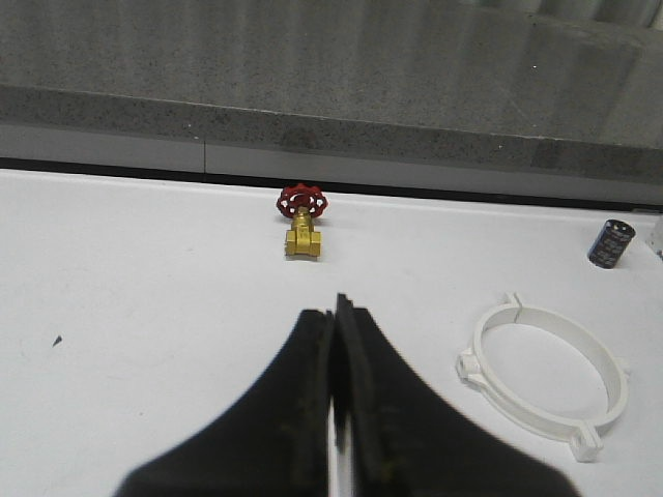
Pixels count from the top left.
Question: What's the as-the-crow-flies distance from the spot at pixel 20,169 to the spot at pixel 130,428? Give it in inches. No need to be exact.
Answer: 14 inches

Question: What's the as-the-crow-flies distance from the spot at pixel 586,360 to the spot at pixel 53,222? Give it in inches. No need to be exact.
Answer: 20 inches

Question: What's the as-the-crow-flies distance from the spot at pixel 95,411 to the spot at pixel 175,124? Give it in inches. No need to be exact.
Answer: 12 inches

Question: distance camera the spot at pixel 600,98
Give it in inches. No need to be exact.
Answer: 26 inches

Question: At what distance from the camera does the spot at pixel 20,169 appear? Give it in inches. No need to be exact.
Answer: 22 inches

